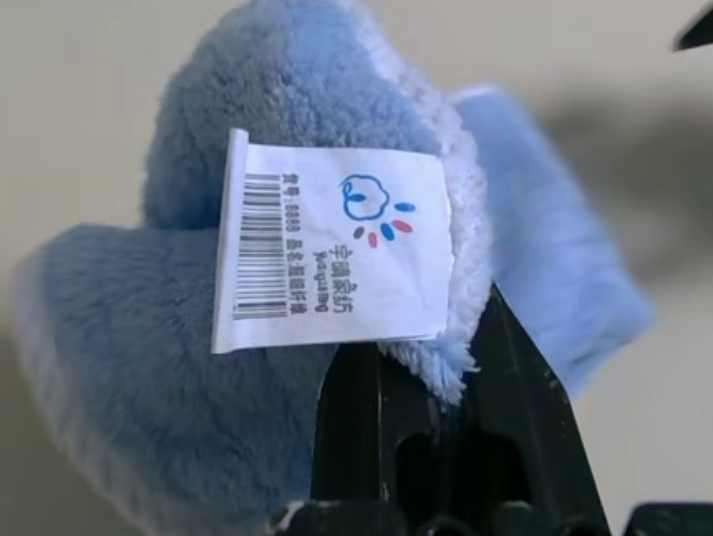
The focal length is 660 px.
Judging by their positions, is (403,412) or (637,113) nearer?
(403,412)

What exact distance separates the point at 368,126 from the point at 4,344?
0.488ft

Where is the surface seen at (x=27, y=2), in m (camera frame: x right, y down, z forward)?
(-0.126, -0.102, 0.252)

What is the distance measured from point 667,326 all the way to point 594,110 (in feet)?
0.36

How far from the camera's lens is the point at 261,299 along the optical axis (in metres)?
0.10

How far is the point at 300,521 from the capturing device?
0.06 metres

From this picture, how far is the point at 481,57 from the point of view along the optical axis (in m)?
0.30

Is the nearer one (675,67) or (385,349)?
(385,349)

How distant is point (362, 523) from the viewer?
65 millimetres

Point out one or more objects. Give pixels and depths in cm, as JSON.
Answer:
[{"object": "white label", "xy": [332, 244], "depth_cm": 10.4}]

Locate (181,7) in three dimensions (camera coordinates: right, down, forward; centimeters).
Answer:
(-7.2, -10.8, 27.0)

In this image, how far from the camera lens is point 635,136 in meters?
0.31

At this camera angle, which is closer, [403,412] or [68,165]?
[403,412]

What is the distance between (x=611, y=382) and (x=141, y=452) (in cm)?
18.9

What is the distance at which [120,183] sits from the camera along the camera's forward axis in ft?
0.76

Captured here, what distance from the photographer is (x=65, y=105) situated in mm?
239

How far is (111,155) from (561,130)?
0.20m

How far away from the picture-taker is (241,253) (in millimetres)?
100
